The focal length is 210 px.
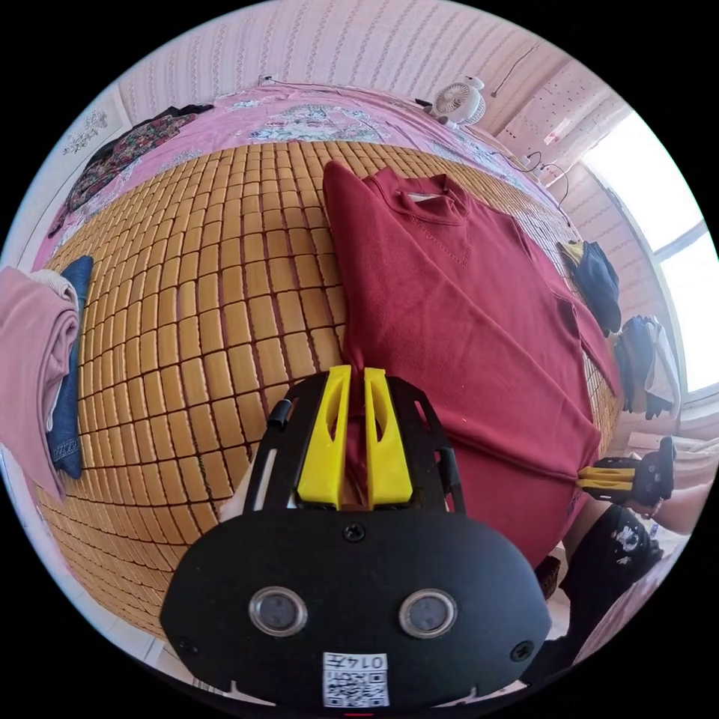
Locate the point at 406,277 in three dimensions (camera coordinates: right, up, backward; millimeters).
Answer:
(37, 75, -165)

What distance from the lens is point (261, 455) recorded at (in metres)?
0.070

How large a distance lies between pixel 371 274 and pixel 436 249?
0.112 m

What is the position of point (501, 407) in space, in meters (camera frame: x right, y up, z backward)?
(0.143, -0.041, -0.186)

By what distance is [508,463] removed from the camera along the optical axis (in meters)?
0.175

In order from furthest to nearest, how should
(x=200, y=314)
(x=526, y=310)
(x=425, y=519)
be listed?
(x=526, y=310)
(x=200, y=314)
(x=425, y=519)

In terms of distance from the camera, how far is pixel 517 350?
21.0 cm

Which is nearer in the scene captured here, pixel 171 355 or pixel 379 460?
pixel 379 460

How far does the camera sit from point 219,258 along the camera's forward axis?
15.5 centimetres

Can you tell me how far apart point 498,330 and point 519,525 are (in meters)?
0.236

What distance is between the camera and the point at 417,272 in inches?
6.69

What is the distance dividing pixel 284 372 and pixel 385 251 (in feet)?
0.404

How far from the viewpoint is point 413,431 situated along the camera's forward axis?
0.082m

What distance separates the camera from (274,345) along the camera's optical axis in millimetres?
153

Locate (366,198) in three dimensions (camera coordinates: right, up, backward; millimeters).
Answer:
(4, 141, -142)

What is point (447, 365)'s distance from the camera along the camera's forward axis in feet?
0.573

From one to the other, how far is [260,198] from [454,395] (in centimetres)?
29.4

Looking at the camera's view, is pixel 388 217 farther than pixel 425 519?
Yes

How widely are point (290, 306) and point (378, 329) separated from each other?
0.243 feet

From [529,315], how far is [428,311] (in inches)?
7.22

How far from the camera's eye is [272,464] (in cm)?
6.7

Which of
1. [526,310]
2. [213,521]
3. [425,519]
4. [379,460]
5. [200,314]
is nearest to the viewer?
[425,519]
